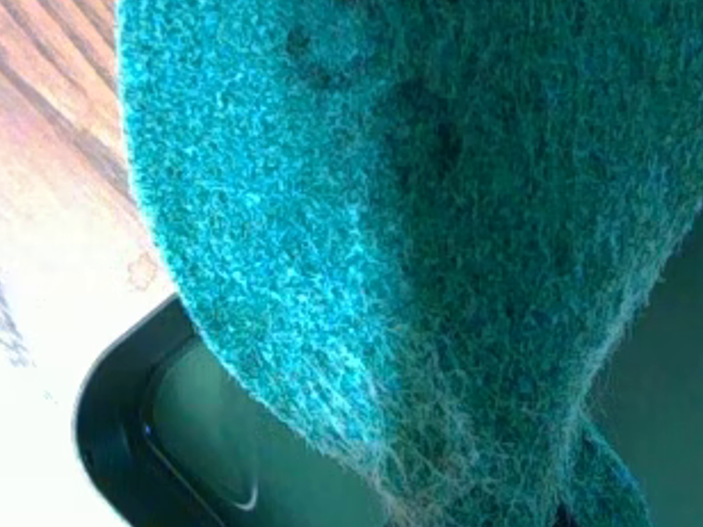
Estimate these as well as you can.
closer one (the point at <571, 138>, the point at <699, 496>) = the point at <571, 138>
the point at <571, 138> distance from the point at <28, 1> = 0.209 meters
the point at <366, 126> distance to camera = 0.074 meters
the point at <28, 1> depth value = 0.233 meters
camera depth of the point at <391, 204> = 0.073 meters
